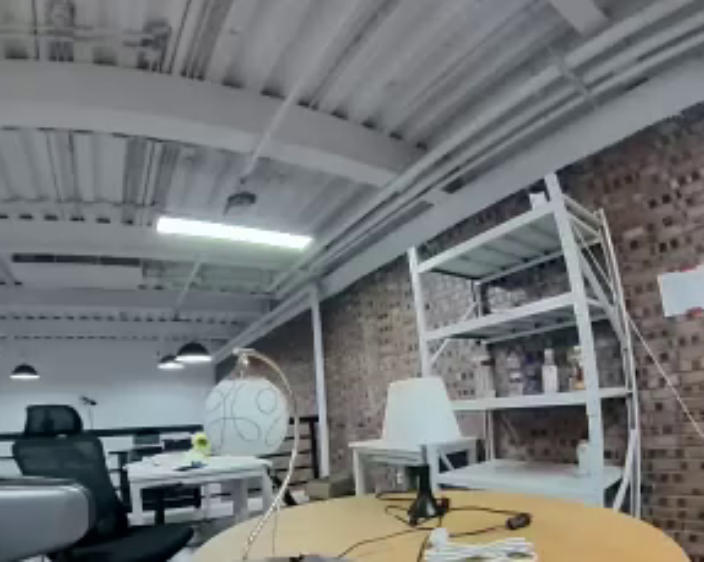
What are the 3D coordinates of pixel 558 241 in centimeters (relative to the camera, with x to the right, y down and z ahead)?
(109.4, -24.5, 191.9)

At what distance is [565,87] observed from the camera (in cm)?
174.5

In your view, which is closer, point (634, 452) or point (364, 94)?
point (634, 452)

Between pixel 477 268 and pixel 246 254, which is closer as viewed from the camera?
pixel 477 268

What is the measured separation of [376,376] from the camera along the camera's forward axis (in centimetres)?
314.2

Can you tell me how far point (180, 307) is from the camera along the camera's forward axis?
4.29 meters

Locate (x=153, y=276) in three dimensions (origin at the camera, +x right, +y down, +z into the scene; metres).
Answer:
(-2.184, -0.133, 3.809)

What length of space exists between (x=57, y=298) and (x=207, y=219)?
2845 mm

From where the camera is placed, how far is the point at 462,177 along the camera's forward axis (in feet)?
8.78

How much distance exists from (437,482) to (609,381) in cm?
104.3

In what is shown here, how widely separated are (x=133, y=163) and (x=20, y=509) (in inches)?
112.85

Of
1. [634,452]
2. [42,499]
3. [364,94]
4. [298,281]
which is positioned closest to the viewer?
[42,499]

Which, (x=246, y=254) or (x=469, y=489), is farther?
(x=246, y=254)

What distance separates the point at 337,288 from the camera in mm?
3823

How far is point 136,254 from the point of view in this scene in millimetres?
2976

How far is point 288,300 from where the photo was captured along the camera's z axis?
4.35 metres

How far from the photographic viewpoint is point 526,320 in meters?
1.88

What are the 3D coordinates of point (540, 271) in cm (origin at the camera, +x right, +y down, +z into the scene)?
(110.0, -9.1, 210.9)

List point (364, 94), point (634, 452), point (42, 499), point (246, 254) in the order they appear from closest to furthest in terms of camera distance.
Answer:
point (42, 499)
point (634, 452)
point (364, 94)
point (246, 254)

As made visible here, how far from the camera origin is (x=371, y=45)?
1.89m

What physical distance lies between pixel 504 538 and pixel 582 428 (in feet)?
4.77

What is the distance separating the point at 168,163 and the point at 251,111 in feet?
2.96

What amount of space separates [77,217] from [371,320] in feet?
9.06
